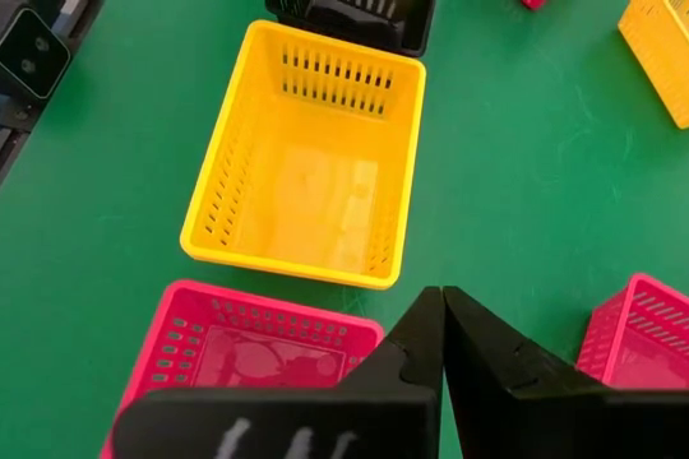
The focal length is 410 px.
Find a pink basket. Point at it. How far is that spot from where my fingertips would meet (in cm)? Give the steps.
Where the fingertips would meet: pixel (439, 299), depth ~ 10.9 cm
Pink basket: pixel (232, 357), depth ~ 24.6 cm
Ahead = object depth - fingertip depth = 24.6 - 10.9 = 13.7 cm
Right of the fingertips ~ -11.1 cm
Down from the fingertips ~ 5.8 cm
Distance = sqrt(ahead**2 + right**2 + down**2) = sqrt(13.7**2 + (-11.1)**2 + 5.8**2) = 18.6 cm
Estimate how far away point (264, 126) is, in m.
0.294
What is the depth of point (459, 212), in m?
0.314
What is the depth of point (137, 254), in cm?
26.1
